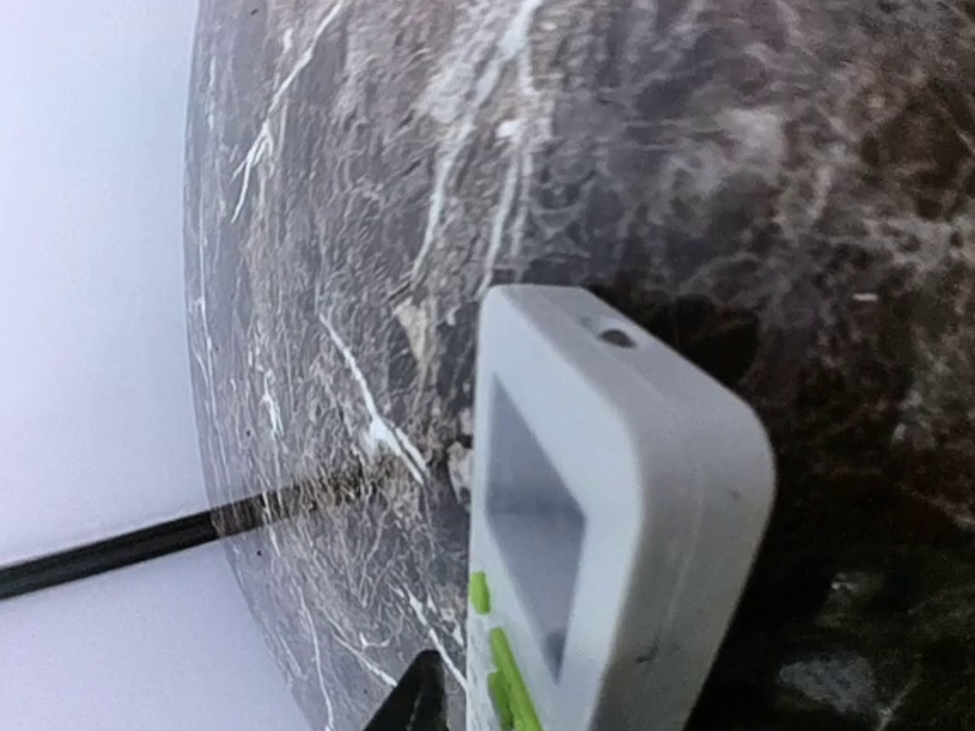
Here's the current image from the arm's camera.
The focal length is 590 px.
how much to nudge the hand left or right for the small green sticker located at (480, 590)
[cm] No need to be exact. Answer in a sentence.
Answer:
The horizontal offset in the image from the tool tip to the small green sticker located at (480, 590) is 1 cm left.
